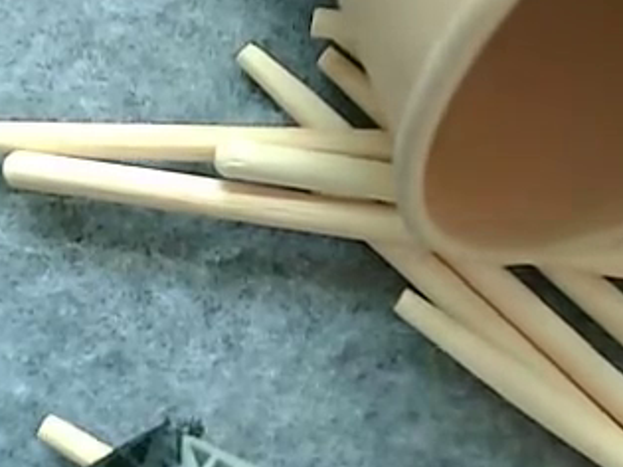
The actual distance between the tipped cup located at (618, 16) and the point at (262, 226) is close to 6 cm.
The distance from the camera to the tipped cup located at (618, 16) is 13 cm.
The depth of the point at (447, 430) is 14 cm.
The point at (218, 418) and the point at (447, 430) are 3 cm apart.
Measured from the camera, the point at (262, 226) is 14 cm away.
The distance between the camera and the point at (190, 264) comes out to 14 cm.
